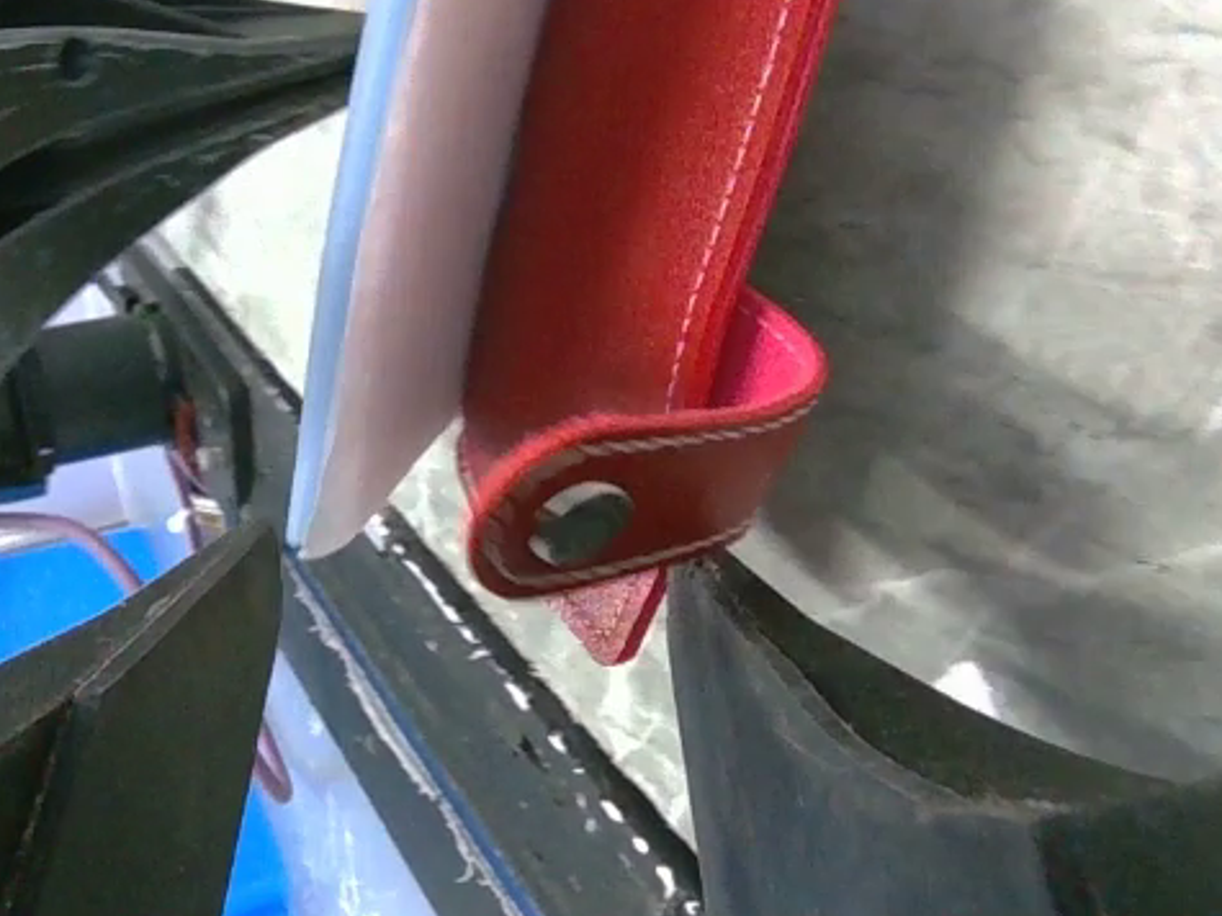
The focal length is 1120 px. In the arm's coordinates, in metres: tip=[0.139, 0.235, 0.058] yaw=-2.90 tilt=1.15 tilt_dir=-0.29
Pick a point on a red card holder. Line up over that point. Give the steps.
Red card holder: at (644, 374)
Spot straight below the gripper: (762, 475)
Offset right in the image ~ 0.013 m (as if seen from straight overhead; perspective puts the point's pixel left of the landing spot)
Offset up in the image ~ 0.026 m
Image right, in the arm's axes = (cos(yaw), sin(yaw)) = (cos(-2.90), sin(-2.90)) = (-0.971, -0.239)
Image up, in the arm's axes = (-sin(yaw), cos(yaw)) = (0.239, -0.971)
Move = offset right * image right + offset up * image up = 0.013 * (-0.971, -0.239) + 0.026 * (0.239, -0.971) = (-0.006, -0.028) m
Target = tip + move = (0.139, 0.235) + (-0.006, -0.028) = (0.133, 0.207) m
Length of the move = sqrt((-0.006)**2 + (-0.028)**2) = 0.029 m
Lined up already (within 0.02 m)? 0.029 >= 0.02, so no
